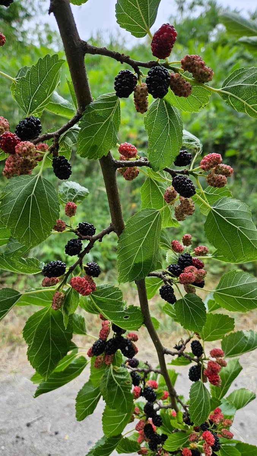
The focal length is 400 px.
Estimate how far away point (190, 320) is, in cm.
36.4
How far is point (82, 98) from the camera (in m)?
0.298
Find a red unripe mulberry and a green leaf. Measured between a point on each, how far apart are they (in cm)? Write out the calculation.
Red unripe mulberry: at (163, 41), depth ≈ 26.1 cm
Green leaf: at (163, 133), depth ≈ 28.4 cm
Gap across the image ≈ 5.5 cm
Depth gap = 28.4 − 26.1 = 2.3 cm
Straight-line distance = √(gap across the image² + depth gap²) = √(5.5² + 2.3²) = 6.0 cm
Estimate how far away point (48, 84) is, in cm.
28.4
